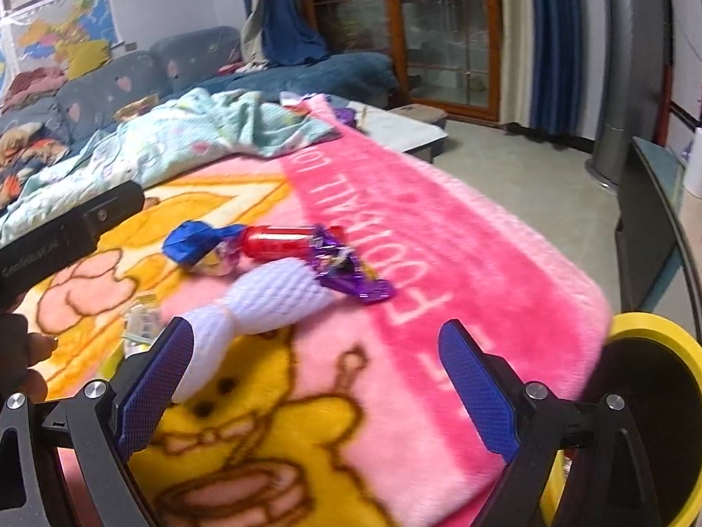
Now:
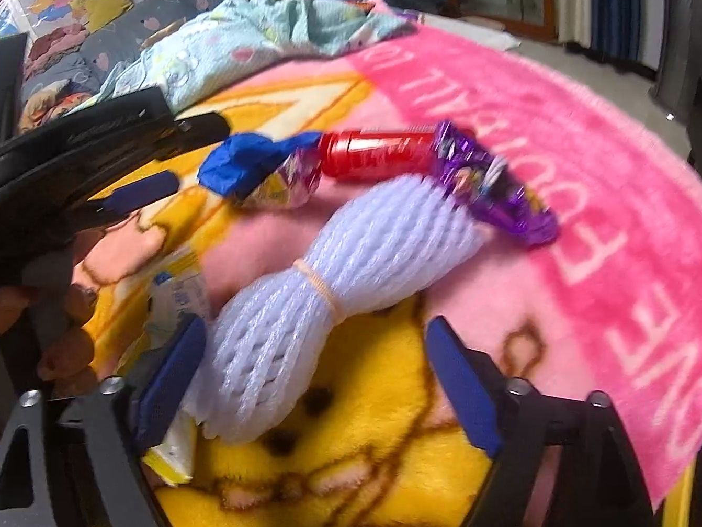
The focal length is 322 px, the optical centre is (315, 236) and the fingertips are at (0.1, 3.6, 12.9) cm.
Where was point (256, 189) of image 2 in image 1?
[200, 260]
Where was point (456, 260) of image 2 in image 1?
[312, 308]
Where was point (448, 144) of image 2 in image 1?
[318, 240]
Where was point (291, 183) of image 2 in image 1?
[222, 259]
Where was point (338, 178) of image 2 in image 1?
[254, 257]
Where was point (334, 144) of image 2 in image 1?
[251, 234]
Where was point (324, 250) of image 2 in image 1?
[231, 295]
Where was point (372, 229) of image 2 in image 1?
[259, 286]
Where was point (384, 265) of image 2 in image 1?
[263, 306]
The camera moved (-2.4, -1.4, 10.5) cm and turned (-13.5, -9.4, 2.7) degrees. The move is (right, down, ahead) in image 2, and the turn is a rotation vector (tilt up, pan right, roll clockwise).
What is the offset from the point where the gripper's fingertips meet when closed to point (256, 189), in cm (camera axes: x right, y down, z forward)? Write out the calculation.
In image 1: (200, 260)
Lens distortion: small
Without the rotation = (200, 260) rotated by (13.5, 9.4, -2.7) degrees = (256, 188)
Shift in y = 188 − 189 = -1 px, too small to triangulate
Depth by eye ≈ 19.8 cm
Right of the camera = (x − centre x) × depth ÷ focal length = (256 − 315) × 19.8 ÷ 322 = -3.6 cm
Down from the camera = (y − centre y) × depth ÷ focal length = (189 − 236) × 19.8 ÷ 322 = -2.9 cm
From the fingertips = (right, down, depth) − fingertips = (-3.6, -2.9, 19.8) − (0.1, 3.6, 12.9) = (-3.7, -6.5, 6.9) cm
If I closed now, would that point be between the fingertips? no
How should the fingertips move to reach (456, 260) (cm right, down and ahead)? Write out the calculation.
In image 1: (312, 308)
Lens distortion: too large to triangulate
Depth by eye ≈ 13.0 cm
Right of the camera ≈ 6.1 cm
Down from the camera ≈ 1.0 cm
From the fingertips = (right, down, depth) − fingertips = (6.1, 1.0, 13.0) − (0.1, 3.6, 12.9) = (6.0, -2.6, 0.1) cm
If I closed now, would that point be between the fingertips? no
